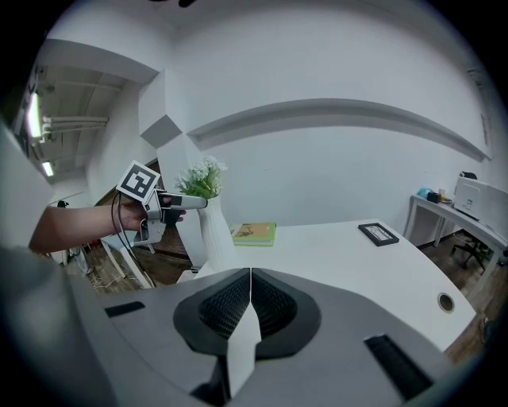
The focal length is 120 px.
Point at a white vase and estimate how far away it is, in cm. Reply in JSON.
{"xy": [216, 234], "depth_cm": 33.1}
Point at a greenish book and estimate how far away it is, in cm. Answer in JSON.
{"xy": [259, 235], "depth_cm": 50.1}
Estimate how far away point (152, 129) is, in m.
0.726
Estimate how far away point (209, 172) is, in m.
0.289
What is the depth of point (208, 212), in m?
0.313
